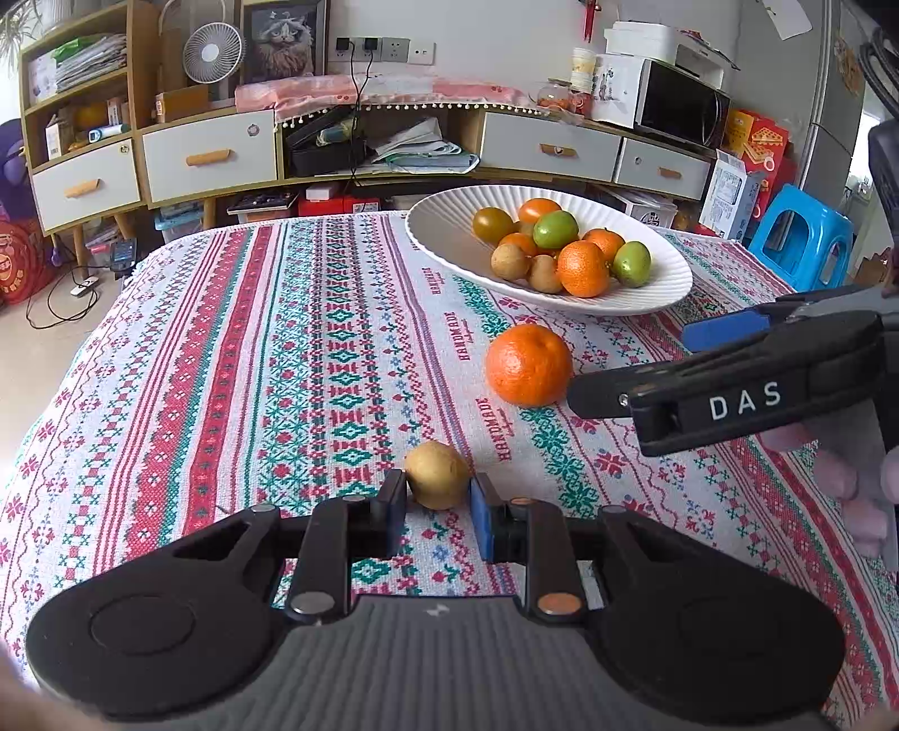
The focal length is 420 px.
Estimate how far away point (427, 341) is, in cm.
24.0
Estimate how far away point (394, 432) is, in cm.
19.1
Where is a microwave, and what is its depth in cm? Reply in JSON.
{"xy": [644, 95], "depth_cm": 93.8}
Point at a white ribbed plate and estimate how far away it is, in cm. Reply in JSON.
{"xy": [438, 224], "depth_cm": 29.5}
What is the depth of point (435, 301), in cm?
27.3
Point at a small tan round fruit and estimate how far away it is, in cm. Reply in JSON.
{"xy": [438, 473], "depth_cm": 14.8}
